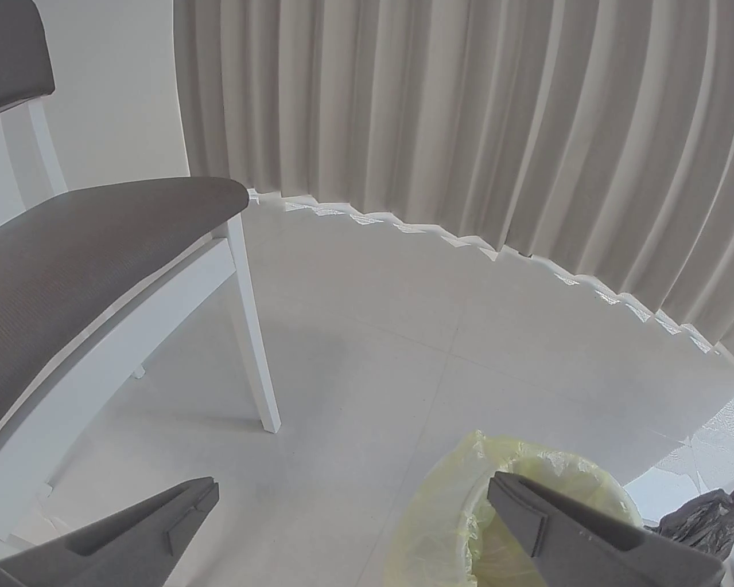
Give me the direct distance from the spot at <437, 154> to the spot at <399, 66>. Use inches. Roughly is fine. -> 16 inches
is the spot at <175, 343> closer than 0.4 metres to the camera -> nope
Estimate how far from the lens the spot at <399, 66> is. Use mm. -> 1070 millimetres
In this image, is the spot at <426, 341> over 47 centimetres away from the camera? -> yep
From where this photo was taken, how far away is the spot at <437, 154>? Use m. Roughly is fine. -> 1.20 metres
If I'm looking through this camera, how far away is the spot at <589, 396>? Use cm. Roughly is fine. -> 65 centimetres
